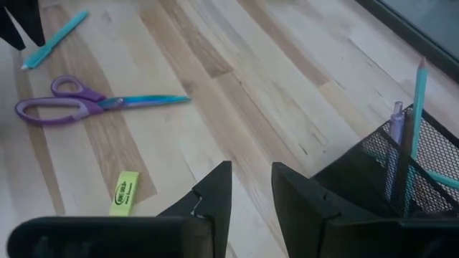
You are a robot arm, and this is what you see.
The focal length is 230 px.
**Question:** In order to align with the purple-handled scissors, should the arm translate left or right? Reply in plain English.
**Answer:** Measured against the claw, the purple-handled scissors lies left.

**Question:** how far left-right is the teal pen at (39, 56) relative to the hand
In centimeters, please. Reply in plain English.
**Answer:** With respect to the gripper tips, the lateral displacement of the teal pen at (39, 56) is 28.5cm left.

**Question:** If the hand keeps moving straight where it points, how far until the fingertips are level with the purple-handled scissors? In centimeters, please. Reply in plain English.
**Answer:** Looking down the gripper's axis, the fingertips are behind the purple-handled scissors by 19.1cm.

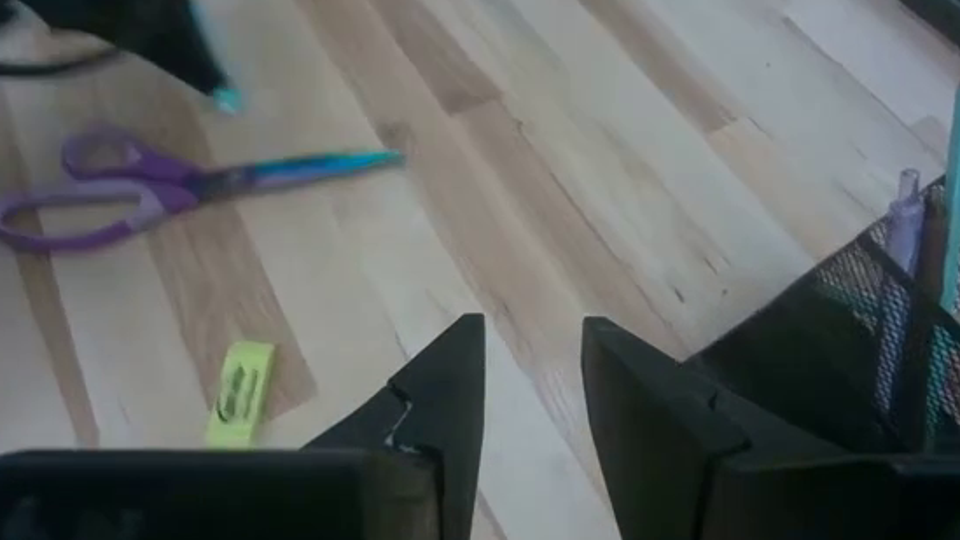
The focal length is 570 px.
**Question:** In order to align with the purple-handled scissors, should the arm translate left or right? Reply in plain English.
**Answer:** Measured against the claw, the purple-handled scissors lies left.

**Question:** If the hand keeps moving straight where it points, how far until the fingertips are level with the purple-handled scissors? In centimeters, please. Reply in plain English.
**Answer:** Looking down the gripper's axis, the fingertips are behind the purple-handled scissors by 19.1cm.

